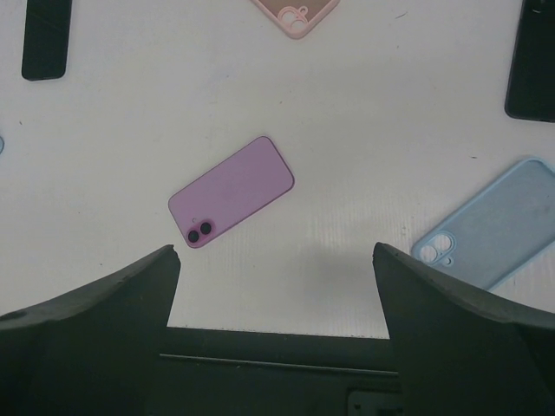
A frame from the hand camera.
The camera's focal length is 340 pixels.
1. Can you tell how far point (424, 166) is from the camera in cm? Roughly is fine.
approximately 36 centimeters
2. Next, the distance between point (134, 381) and point (424, 166). I need it in cm. Roughly is fine.
approximately 34 centimeters
3. Point (468, 341) is how far from the camera in cm? Roughly is fine.
approximately 7 centimeters
